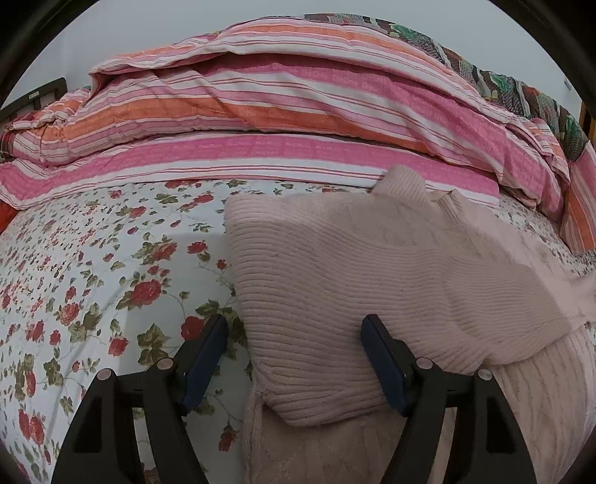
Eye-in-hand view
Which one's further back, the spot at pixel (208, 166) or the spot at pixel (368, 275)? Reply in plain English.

Of the spot at pixel (208, 166) and the spot at pixel (368, 275), the one sitting further away is the spot at pixel (208, 166).

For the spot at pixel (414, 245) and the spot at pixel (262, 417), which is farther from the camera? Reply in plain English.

When the spot at pixel (414, 245) and the spot at pixel (262, 417) are compared by camera distance, the farther is the spot at pixel (414, 245).

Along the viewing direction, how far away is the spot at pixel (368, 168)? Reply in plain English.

The distance from the camera to the spot at pixel (368, 168) is 25.1 centimeters.

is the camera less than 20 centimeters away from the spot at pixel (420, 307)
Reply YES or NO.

YES.

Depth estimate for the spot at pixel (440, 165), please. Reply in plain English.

In camera coordinates, the spot at pixel (440, 165) has a depth of 28.2 centimeters.

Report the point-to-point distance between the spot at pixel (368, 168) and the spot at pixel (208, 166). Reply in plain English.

The estimated distance from the spot at pixel (208, 166) to the spot at pixel (368, 168) is 19.2 centimeters.

